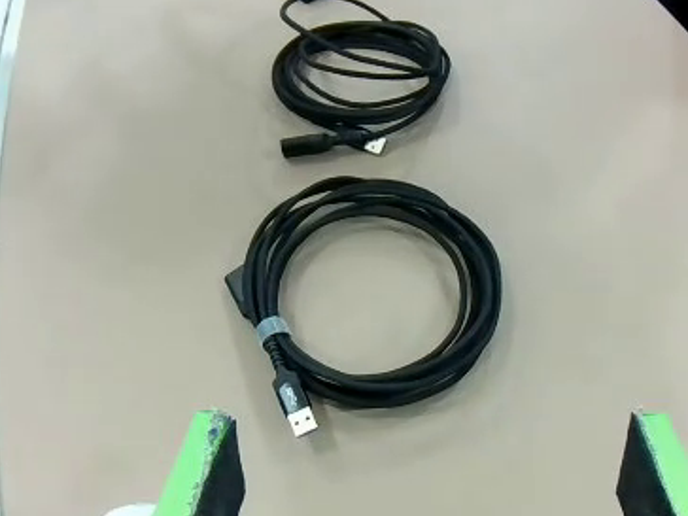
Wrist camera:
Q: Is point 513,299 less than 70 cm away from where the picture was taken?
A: Yes
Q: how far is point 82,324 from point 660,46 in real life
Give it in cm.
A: 51.3
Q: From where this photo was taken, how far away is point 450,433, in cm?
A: 35.0
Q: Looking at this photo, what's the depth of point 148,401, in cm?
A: 36.9
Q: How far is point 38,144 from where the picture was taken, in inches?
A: 19.6
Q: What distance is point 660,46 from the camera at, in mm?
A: 539
